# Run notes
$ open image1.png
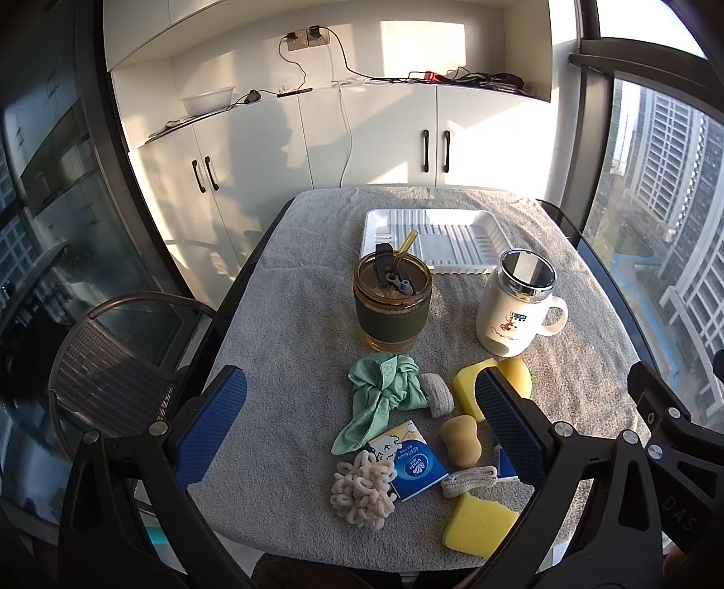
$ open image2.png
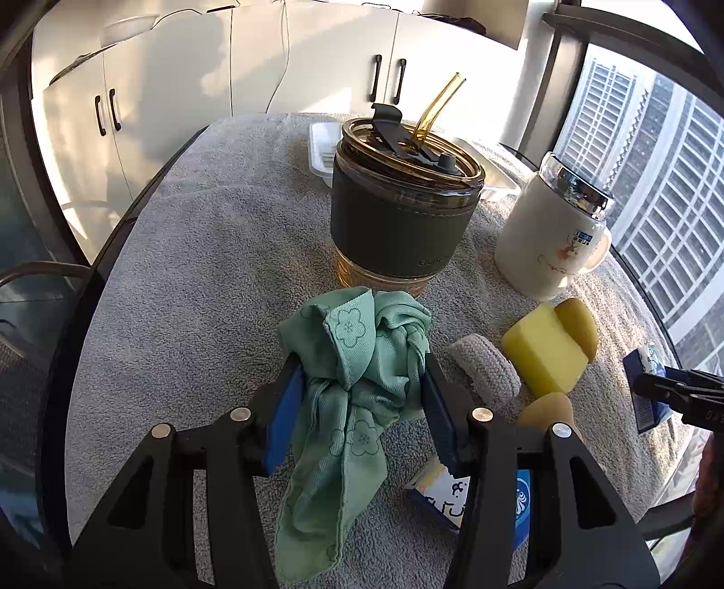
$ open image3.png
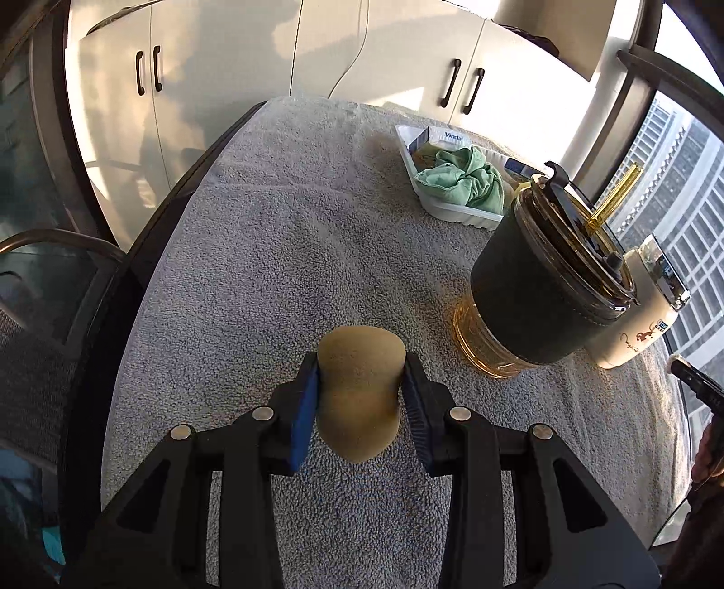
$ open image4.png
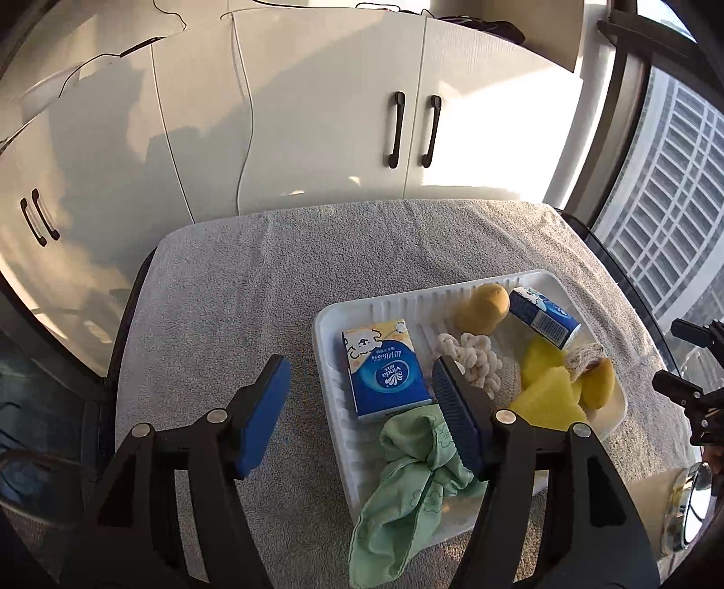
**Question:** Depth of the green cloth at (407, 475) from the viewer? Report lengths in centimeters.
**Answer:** 13.4 cm

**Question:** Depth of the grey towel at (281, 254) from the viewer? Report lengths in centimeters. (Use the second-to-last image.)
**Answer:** 20.0 cm

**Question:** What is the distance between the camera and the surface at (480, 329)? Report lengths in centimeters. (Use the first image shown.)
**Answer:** 34.2 cm

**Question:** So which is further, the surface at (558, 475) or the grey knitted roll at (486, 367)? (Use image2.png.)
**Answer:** the grey knitted roll at (486, 367)

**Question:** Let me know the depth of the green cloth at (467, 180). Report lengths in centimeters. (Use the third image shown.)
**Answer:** 24.1 cm

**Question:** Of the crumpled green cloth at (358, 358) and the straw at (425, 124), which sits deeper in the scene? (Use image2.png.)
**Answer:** the straw

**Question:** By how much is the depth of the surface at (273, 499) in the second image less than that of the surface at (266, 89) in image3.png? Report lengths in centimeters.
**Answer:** 38.5 cm

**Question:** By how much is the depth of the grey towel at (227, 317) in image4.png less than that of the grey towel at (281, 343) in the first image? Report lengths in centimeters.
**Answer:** 13.3 cm

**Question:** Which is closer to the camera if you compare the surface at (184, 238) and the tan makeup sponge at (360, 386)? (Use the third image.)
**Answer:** the tan makeup sponge at (360, 386)

